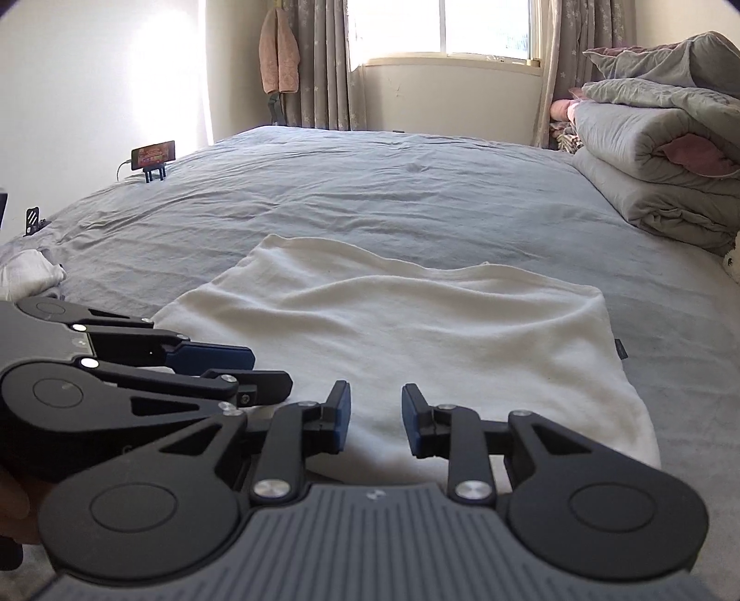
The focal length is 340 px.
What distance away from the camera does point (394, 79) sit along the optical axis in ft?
6.75

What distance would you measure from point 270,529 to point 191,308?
24.8 cm

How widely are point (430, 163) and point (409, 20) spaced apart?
6.563ft

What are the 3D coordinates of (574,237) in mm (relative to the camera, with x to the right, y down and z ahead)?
(277, -95, 410)

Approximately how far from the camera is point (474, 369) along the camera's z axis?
21.2 cm

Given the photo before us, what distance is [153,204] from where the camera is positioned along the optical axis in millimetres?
604

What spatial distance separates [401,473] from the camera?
0.13 m

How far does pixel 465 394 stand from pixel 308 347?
0.11 meters

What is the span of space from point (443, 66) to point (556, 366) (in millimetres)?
2419

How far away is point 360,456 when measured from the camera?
14.1 cm

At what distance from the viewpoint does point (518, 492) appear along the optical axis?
0.05 metres

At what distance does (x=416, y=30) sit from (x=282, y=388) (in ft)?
8.70

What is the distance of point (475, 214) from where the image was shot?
473 millimetres

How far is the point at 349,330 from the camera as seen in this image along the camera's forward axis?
0.25m

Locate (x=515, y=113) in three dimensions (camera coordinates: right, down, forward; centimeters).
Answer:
(94.8, -129.0, 188.5)

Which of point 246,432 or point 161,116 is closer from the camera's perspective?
point 246,432

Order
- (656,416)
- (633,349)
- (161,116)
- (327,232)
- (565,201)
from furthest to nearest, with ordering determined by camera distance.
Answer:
(161,116), (565,201), (327,232), (633,349), (656,416)

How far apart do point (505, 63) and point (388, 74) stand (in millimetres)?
828

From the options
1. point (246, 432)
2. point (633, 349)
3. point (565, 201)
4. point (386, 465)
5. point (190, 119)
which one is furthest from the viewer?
point (190, 119)

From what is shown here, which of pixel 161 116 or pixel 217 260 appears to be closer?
pixel 217 260

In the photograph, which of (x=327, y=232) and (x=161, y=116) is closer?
(x=327, y=232)

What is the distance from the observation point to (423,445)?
3.62 inches

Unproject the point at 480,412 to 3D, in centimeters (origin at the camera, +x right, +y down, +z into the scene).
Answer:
(6.0, 6.0, 18.1)
